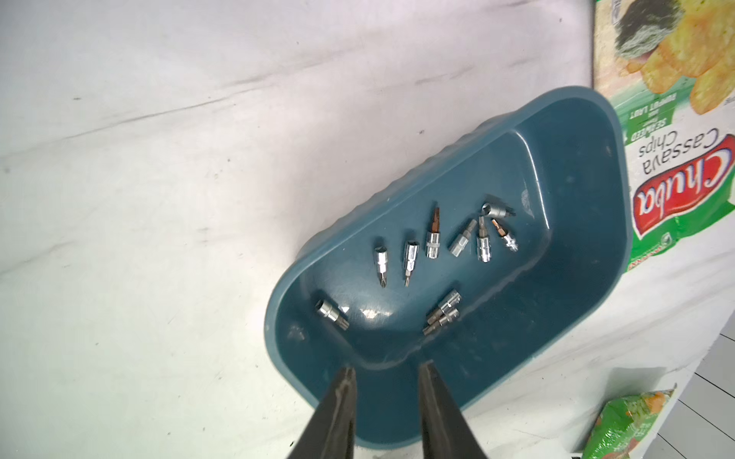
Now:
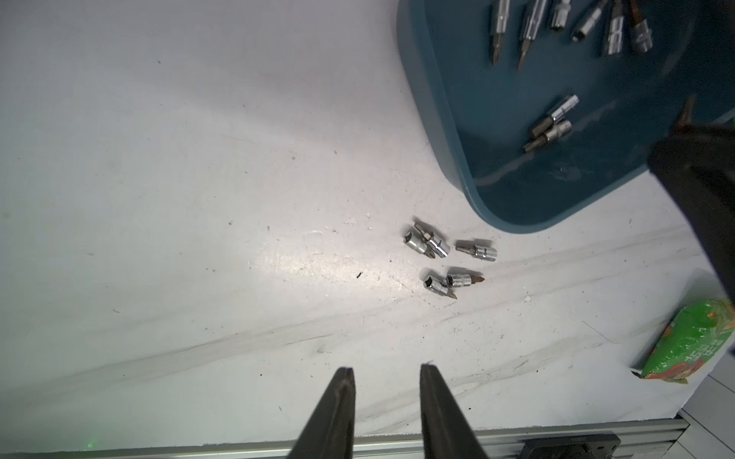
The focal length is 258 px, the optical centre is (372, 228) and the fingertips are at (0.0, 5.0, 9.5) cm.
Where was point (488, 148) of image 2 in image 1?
[393, 335]
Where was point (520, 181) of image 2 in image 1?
[423, 359]
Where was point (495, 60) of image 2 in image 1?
[382, 286]
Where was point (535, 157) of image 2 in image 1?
[434, 338]
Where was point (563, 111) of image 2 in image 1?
[450, 304]
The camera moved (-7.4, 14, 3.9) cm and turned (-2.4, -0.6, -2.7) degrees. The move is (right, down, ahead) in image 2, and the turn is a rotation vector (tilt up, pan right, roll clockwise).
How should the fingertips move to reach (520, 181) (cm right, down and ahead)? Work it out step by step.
Same point in image 1: (423, 359)
Lens distortion: small
With the camera's turn undone = (423, 359) rotated by (2.4, 0.6, 2.7) degrees = (419, 348)
Parallax in y = 348 - 181 = 167 px
Pixels from centre = 348 - 228 = 120 px
Depth = (focal length × move down - pixels from centre × move ahead) / parallax = (258 × 14 - 120 × 3.9) / 167 = (3612 - 468) / 167 = 3144 / 167 = 18.8 cm
Right of the camera ≈ 10.8 cm
Down from the camera ≈ -3.2 cm
From the fingertips = (right, down, depth) - fingertips = (10.8, -3.2, 18.8) - (0.0, 5.0, 9.5) = (10.8, -8.2, 9.3) cm
Would the fingertips close on that exact spot? no
